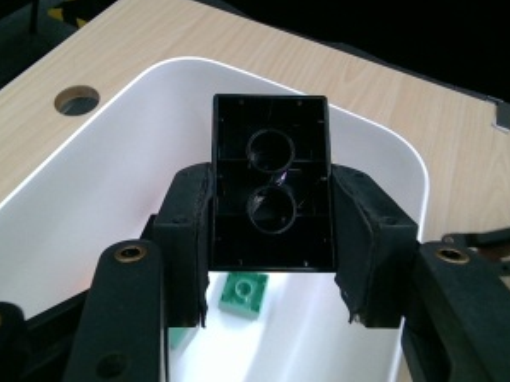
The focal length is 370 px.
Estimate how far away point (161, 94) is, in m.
0.25
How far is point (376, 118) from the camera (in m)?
0.43
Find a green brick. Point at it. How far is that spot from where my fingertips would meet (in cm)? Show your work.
Where the fingertips would meet: pixel (270, 201), depth ≈ 11.4 cm
Green brick: pixel (244, 287), depth ≈ 28.3 cm
Forward = object depth − fingertip depth = 28.3 − 11.4 = 16.9 cm
Right of the fingertips ≈ -0.5 cm
Down from the fingertips ≈ 7.7 cm
Distance = √(forward² + right² + down²) = √(16.9² + (-0.5)² + 7.7²) = 18.6 cm
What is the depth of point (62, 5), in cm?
148.0
